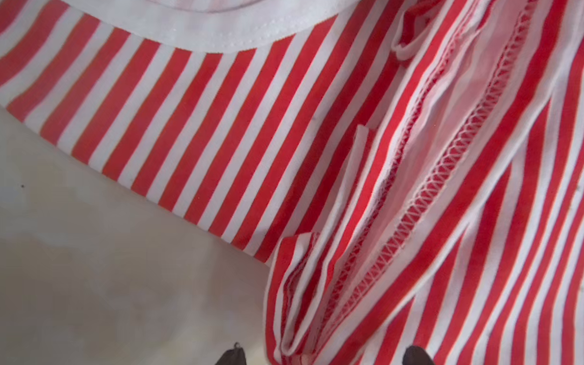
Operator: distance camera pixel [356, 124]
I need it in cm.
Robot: 12.5
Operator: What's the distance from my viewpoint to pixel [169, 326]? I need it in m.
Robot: 0.124
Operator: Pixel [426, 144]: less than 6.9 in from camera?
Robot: Yes.
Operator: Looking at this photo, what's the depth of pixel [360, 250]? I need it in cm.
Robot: 10.5
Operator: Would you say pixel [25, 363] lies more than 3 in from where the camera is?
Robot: Yes.
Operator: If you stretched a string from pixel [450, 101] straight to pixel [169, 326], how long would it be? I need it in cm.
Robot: 12.4
